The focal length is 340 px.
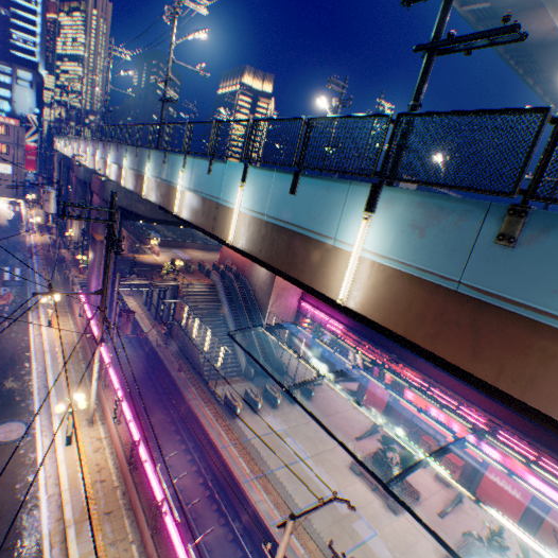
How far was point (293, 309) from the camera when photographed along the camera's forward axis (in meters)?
39.2

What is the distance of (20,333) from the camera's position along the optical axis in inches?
776

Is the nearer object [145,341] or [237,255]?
[145,341]

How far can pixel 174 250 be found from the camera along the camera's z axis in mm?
47198

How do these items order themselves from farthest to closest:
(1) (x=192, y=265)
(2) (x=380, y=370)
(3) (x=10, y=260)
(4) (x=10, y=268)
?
(1) (x=192, y=265)
(3) (x=10, y=260)
(4) (x=10, y=268)
(2) (x=380, y=370)

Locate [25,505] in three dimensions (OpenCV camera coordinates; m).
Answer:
(-8.34, 7.46, 10.58)

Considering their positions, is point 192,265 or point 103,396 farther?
point 192,265

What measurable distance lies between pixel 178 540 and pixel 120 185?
73.7ft

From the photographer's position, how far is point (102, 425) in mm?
14303

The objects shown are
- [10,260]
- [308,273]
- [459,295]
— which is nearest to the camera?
[459,295]

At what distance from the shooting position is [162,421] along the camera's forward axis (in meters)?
25.5

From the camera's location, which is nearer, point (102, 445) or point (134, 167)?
point (102, 445)

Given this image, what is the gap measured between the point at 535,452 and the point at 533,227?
75.6 ft

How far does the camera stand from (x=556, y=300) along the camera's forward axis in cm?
461

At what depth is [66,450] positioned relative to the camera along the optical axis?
1270 centimetres

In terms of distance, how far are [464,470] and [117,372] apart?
29057 mm

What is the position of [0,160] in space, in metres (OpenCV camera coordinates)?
(-47.23, -19.99, 55.76)

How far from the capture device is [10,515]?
401 inches

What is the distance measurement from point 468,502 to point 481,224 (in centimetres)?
2673

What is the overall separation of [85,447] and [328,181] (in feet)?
44.7

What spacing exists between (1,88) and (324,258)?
9882cm

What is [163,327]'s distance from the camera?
24848mm

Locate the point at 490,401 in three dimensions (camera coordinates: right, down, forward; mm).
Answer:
(14497, 8463, 23888)
